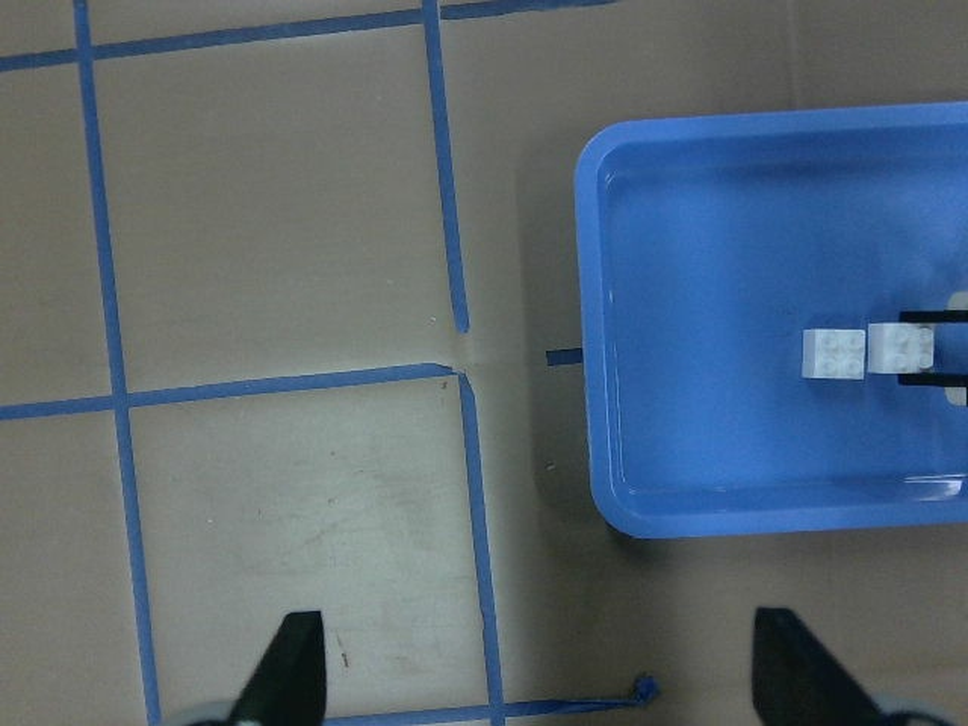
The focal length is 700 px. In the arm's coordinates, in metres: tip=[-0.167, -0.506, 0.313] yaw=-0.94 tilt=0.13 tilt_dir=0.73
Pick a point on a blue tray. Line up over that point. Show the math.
Blue tray: at (734, 233)
Where the gripper would land: (517, 458)
Error right in the picture ≈ 0.149 m
Error up in the picture ≈ 0.150 m
Picture right, in the arm's axes = (cos(yaw), sin(yaw)) = (cos(-0.94), sin(-0.94)) = (0.590, -0.808)
Picture up, in the arm's axes = (-sin(yaw), cos(yaw)) = (0.808, 0.590)
Move = error right · picture right + error up · picture up = 0.149 · (0.590, -0.808) + 0.150 · (0.808, 0.590) = (0.209, -0.032) m
Target = tip + move = (-0.167, -0.506) + (0.209, -0.032) = (0.042, -0.538) m
Length of the move = √(0.209² + (-0.032)²) = 0.211 m
Lined up before moving (within 0.02 m)? 0.211 ≥ 0.02, so no
